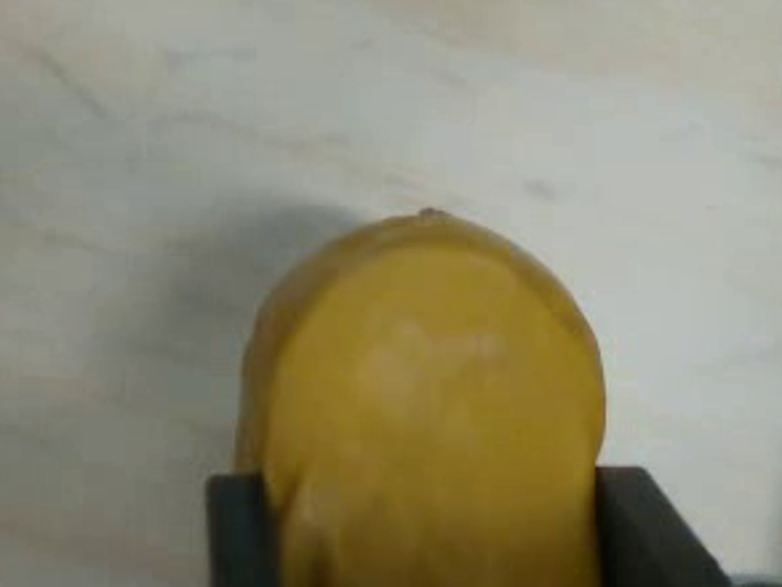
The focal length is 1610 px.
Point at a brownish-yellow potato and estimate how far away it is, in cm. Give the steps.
Pixel: (425, 401)
Endpoints: (276, 511), (594, 508)
Size in the image = sqrt((594 - 276)**2 + (511 - 508)**2) = 318 px
Physical size ~ 3.6 cm
Distance from the camera = focal length * physical size / size in the image = 1610 * 3.6 / 318 = 18.2 cm
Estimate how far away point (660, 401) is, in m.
0.26
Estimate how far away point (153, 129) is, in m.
0.27
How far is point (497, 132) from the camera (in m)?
0.27
